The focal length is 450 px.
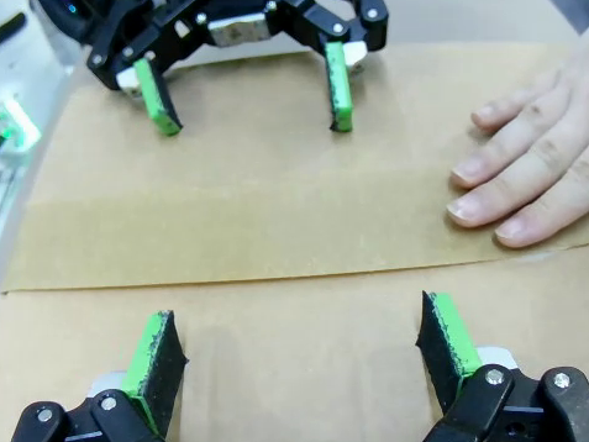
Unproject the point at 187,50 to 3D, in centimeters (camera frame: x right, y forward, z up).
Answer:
(-6.0, 23.7, 9.6)

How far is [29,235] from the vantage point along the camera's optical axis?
19.0cm

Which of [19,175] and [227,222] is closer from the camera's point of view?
[227,222]

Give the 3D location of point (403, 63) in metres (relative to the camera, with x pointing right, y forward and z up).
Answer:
(0.062, 0.239, 0.088)

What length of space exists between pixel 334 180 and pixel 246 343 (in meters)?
0.081

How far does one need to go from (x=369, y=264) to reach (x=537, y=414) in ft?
0.309

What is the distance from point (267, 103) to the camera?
0.752 feet

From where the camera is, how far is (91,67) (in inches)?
8.56

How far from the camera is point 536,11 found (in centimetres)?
46.4

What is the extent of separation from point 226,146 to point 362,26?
0.294 feet

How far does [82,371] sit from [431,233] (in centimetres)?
14.8

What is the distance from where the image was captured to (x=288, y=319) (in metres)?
0.161

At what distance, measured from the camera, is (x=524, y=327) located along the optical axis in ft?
0.476

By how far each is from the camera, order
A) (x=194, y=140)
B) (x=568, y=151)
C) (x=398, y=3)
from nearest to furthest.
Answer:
(x=568, y=151) < (x=194, y=140) < (x=398, y=3)

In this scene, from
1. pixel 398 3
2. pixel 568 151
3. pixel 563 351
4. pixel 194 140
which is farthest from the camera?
pixel 398 3

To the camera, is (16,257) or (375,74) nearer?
(16,257)

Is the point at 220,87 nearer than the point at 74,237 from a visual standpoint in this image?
No

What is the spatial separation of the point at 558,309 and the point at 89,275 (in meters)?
0.188

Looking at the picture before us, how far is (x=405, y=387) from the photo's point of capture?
0.451ft

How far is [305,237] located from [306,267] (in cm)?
1.3

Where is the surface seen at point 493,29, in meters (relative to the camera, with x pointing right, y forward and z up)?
(0.224, 0.439, 0.213)

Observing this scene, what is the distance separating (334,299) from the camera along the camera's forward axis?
16.5 cm

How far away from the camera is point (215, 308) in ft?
0.544
